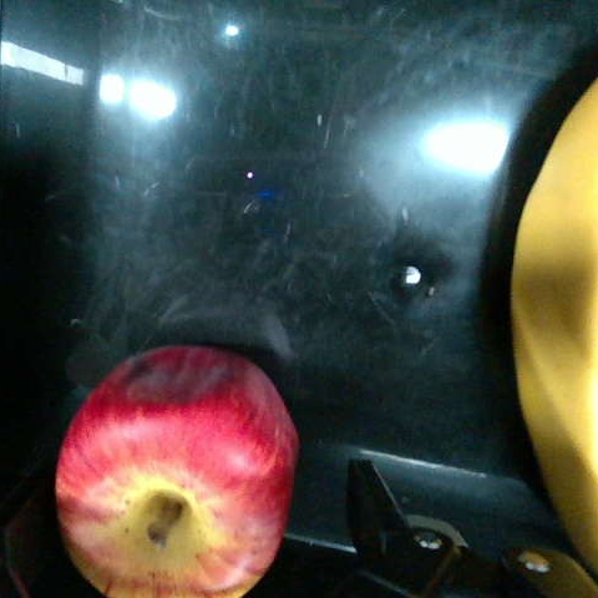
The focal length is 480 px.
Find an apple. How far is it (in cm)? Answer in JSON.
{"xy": [177, 460], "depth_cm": 11.8}
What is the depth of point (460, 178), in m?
0.151
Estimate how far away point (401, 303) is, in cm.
16.3
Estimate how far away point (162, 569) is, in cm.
12.2
